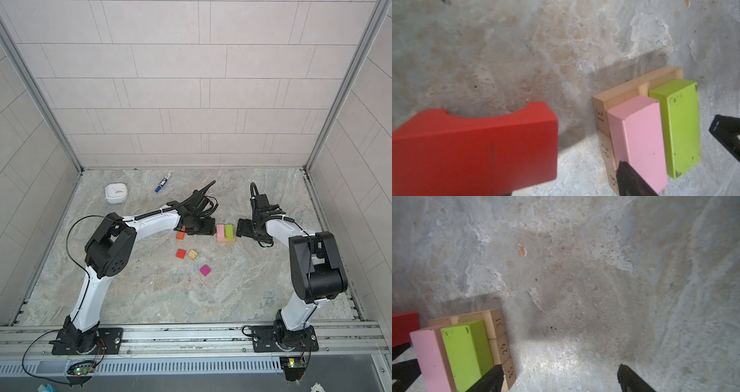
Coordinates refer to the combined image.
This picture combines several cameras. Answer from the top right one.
The pink bar at (639, 141) — depth? (in cm) approximately 9.6 cm
how far left-right is the lime bar at (678, 124) relative to the hand
(in cm) right 7.8 cm
So how far away from us is the lime bar at (678, 124) in this picture? (in cm) approximately 10.8 cm
Could you tell me how far to the left or right the pink bar at (639, 141) is from the fingers? (in cm) right 4.5 cm
Measure how far the lime bar at (678, 124) sits above or below the gripper's centerline in the wrist view. (in cm) up 1.3 cm
Vertical misalignment, gripper frame, to the pink bar at (639, 141): how much and which way? (in cm) up 1.3 cm
